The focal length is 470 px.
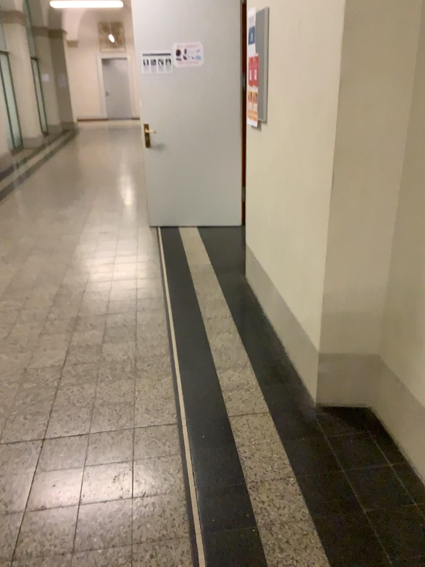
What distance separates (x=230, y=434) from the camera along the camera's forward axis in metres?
2.14

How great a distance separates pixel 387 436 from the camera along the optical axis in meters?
2.09

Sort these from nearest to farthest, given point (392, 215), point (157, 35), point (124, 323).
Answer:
point (392, 215)
point (124, 323)
point (157, 35)

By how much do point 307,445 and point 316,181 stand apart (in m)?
1.15

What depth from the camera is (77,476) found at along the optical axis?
193 cm

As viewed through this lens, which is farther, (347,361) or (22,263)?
(22,263)

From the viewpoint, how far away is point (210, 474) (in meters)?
1.92

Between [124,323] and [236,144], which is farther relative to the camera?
[236,144]

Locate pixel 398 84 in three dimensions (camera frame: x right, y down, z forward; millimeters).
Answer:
(691, -714, 1752)

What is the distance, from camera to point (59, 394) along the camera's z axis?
244 centimetres

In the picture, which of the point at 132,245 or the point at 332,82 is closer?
the point at 332,82

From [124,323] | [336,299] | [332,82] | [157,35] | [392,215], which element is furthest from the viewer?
[157,35]

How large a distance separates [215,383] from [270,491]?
2.50 feet

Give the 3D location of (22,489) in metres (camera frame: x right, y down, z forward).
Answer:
(-0.75, 0.84, 1.88)

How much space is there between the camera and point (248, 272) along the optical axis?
12.2 ft

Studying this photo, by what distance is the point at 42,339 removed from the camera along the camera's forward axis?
9.81 ft

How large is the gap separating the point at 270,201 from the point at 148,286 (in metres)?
1.31

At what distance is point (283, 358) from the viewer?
2717 millimetres

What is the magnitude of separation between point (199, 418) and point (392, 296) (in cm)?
104

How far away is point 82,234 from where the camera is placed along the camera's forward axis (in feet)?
16.0

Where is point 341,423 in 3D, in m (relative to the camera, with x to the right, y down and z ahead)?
(0.60, 0.68, 2.19)

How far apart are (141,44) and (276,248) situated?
296cm

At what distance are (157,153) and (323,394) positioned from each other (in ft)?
11.2
